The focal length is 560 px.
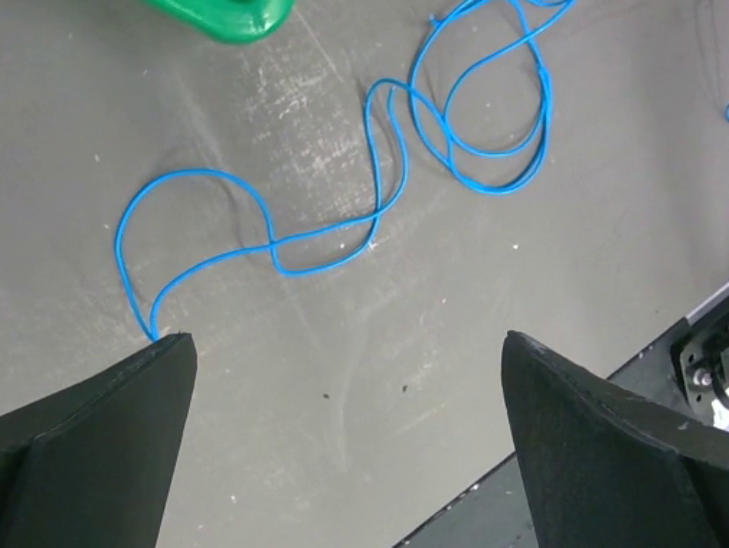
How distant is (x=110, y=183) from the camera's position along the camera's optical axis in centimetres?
22.5

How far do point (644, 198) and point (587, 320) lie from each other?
0.088 meters

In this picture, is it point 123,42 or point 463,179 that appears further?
point 463,179

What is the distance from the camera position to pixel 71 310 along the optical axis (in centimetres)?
23.1

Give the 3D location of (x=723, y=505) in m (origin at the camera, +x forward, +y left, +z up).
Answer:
(0.062, -0.039, -0.025)

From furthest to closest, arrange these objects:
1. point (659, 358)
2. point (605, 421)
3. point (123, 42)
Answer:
point (659, 358) > point (123, 42) > point (605, 421)

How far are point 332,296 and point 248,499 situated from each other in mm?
117

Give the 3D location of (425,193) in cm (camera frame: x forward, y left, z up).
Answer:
(29.5, -3.2, 4.2)

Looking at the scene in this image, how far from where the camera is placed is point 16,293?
219 millimetres

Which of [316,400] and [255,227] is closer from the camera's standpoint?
[255,227]

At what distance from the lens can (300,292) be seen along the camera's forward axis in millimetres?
277

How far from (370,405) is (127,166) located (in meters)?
0.178

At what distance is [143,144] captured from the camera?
8.94 inches

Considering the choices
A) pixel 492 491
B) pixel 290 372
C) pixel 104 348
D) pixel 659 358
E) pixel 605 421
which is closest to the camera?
pixel 605 421

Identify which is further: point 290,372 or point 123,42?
point 290,372

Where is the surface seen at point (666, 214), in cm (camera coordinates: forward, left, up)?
(38.6, -20.3, 4.0)

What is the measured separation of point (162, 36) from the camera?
22.0 centimetres

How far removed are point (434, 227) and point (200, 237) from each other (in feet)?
0.405

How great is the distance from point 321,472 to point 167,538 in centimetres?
8.6

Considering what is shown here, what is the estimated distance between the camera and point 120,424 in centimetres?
10.1

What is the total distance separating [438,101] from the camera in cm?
28.5

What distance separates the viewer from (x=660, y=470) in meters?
0.074

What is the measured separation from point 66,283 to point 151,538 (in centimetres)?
14.4
